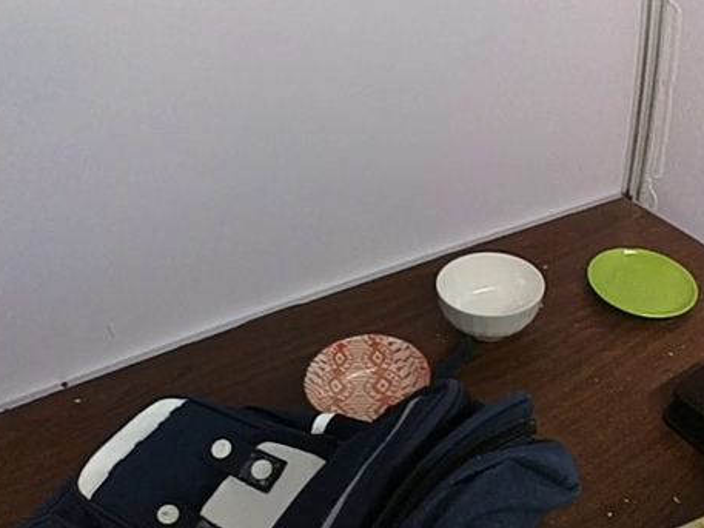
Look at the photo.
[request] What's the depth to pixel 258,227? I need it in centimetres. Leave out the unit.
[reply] 63.2
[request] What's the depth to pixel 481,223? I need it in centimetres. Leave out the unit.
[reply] 76.7
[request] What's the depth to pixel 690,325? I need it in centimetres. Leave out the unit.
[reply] 53.6
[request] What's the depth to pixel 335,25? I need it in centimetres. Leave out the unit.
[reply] 54.7
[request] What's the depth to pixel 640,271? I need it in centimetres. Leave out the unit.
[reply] 63.0
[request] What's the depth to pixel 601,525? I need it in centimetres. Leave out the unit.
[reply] 35.8
